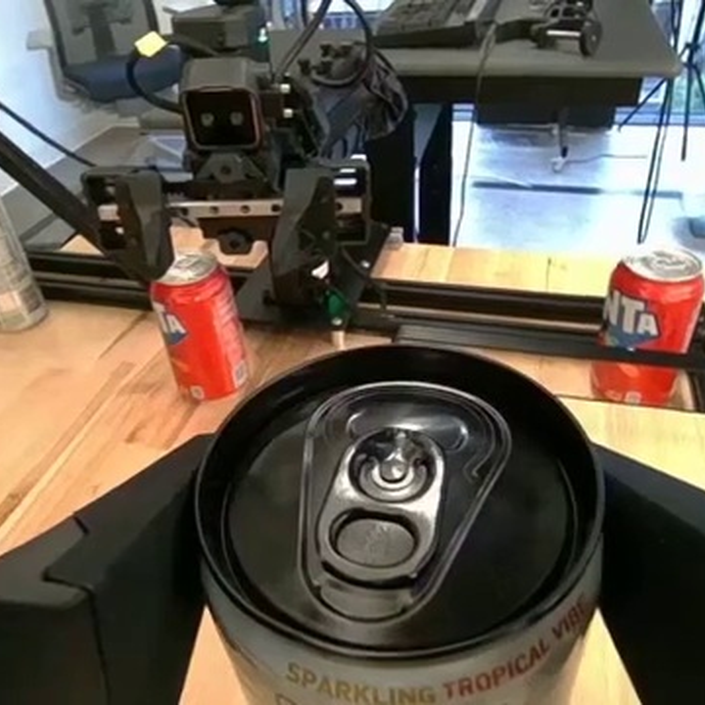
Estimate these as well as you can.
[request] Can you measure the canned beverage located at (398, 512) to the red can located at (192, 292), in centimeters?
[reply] Just about 42.8cm.
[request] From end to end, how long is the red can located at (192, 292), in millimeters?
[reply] It's 126mm long.
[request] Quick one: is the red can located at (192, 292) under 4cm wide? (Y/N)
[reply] N.
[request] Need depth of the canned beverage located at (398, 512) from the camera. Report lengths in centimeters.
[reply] 8.6cm or so.
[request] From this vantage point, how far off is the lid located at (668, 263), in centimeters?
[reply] 45.6cm, roughly.
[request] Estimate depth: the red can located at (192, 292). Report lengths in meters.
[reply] It's roughly 0.490m from the lens.
